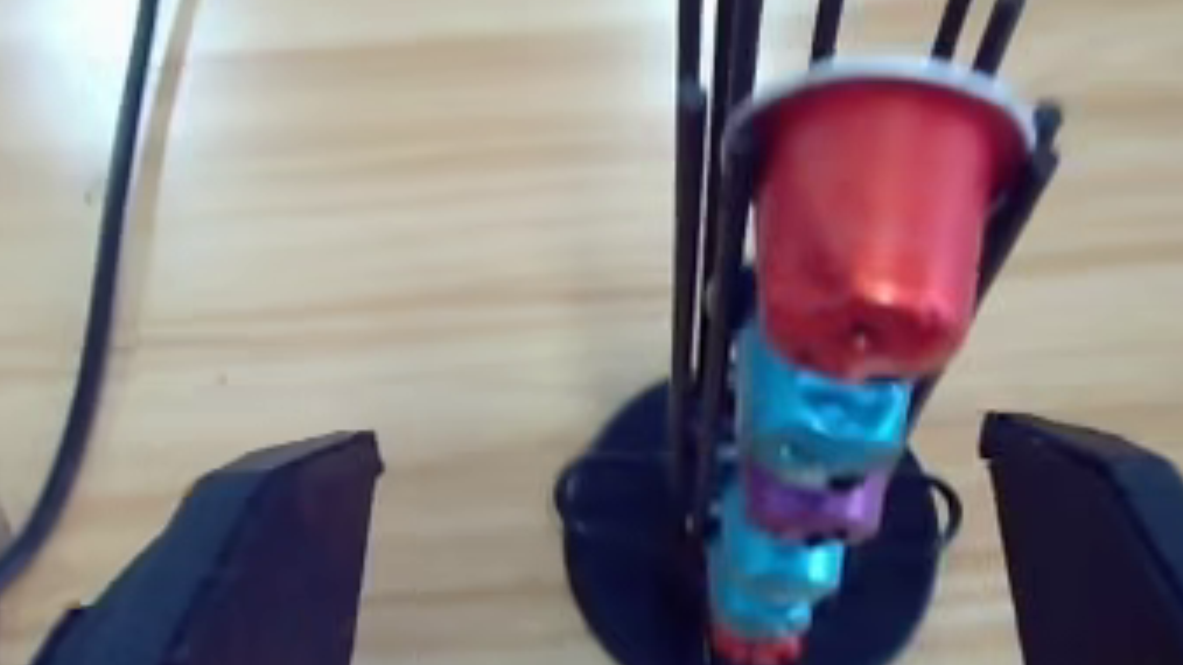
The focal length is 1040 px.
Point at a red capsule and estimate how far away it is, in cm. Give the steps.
Pixel: (887, 169)
Edges: (861, 378), (894, 79)
Size in the image = sqrt((894 - 861)^2 + (378 - 79)^2) = 301 px
Actual size: about 3.2 cm
Distance = focal length * actual size / size in the image = 1040 * 3.2 / 301 = 11.1 cm
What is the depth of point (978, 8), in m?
0.388
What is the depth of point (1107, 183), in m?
0.361
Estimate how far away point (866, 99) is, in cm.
11.1
